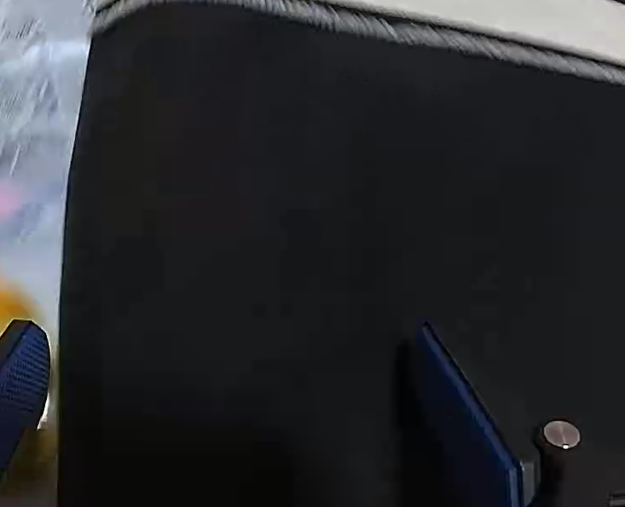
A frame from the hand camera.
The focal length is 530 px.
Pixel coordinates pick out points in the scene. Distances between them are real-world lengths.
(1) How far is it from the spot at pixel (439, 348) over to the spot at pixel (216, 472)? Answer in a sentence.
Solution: Going straight from the spot at pixel (439, 348) to the spot at pixel (216, 472) covers 0.053 m.
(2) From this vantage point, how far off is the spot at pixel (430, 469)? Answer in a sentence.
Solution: The spot at pixel (430, 469) sits 0.111 m from the camera.
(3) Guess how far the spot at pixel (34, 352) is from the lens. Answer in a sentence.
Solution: The estimated depth of the spot at pixel (34, 352) from the camera is 0.100 m.
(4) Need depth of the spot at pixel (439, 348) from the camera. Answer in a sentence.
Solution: The depth at the spot at pixel (439, 348) is 0.107 m.
